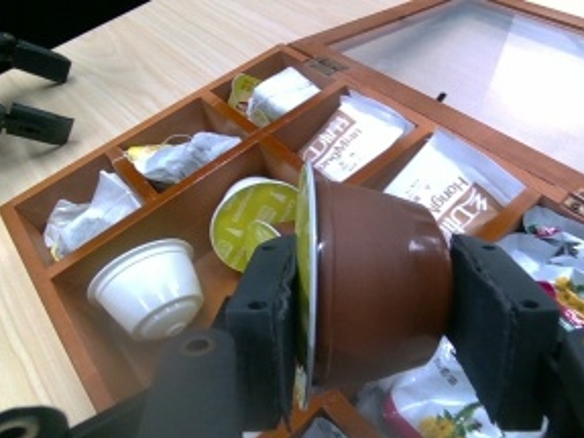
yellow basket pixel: Not in view
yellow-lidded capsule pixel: 245,216
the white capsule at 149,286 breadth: 5 centimeters
